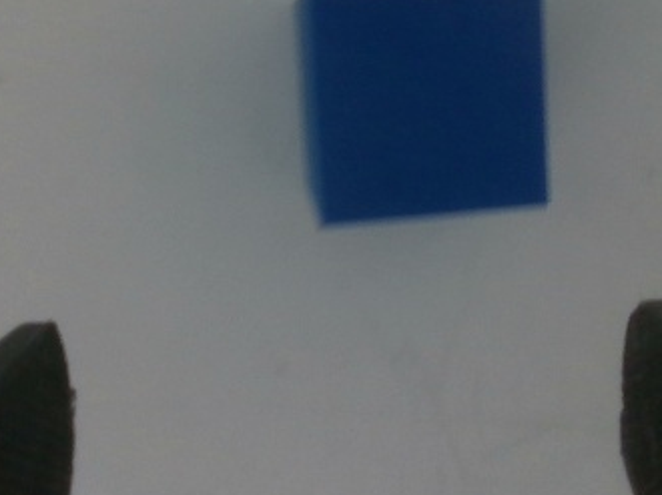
Q: i need the depth for the blue cube
A: Approximately 19.2 centimetres.
Q: Does the extended centerline of the gripper come within 3 centimetres of the blue cube? Yes or no?
A: Yes.
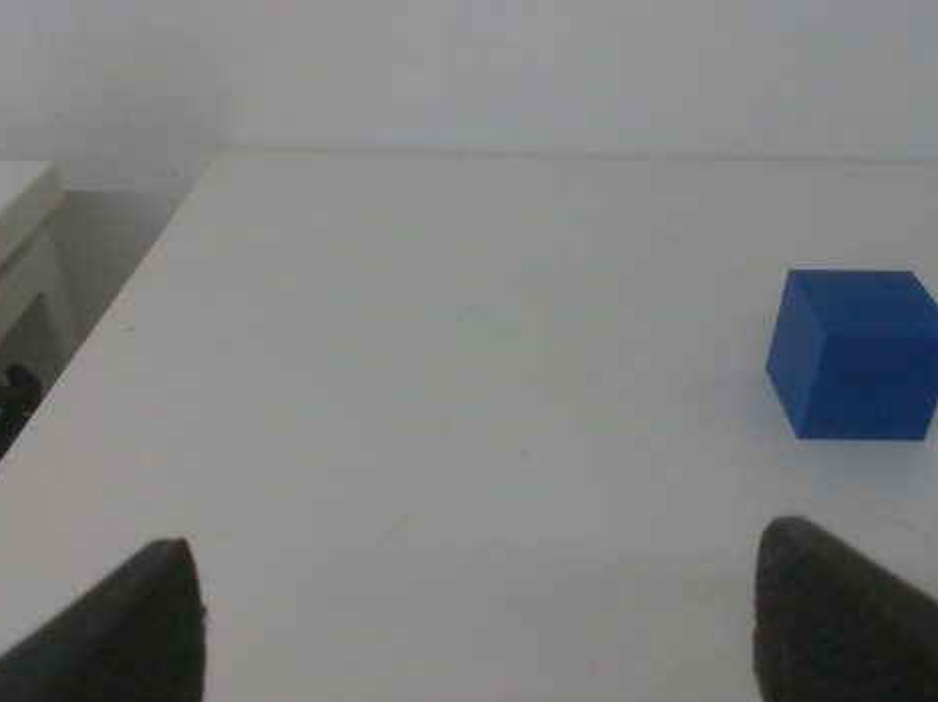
Q: i need the depth for the blue cube
A: Approximately 33.7 centimetres.
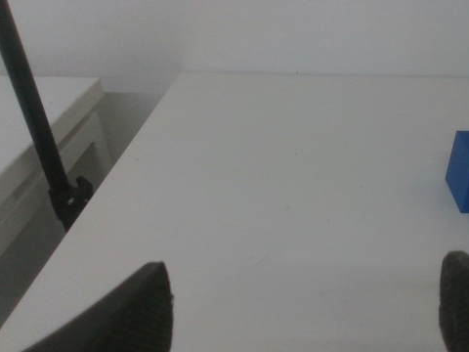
Q: i need the depth for the black stand pole
A: Approximately 41.4 centimetres.
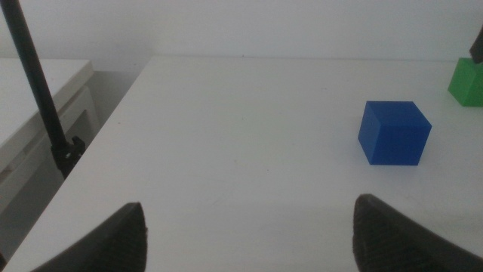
Q: i need the depth for the blue cube
A: Approximately 33.7 centimetres.
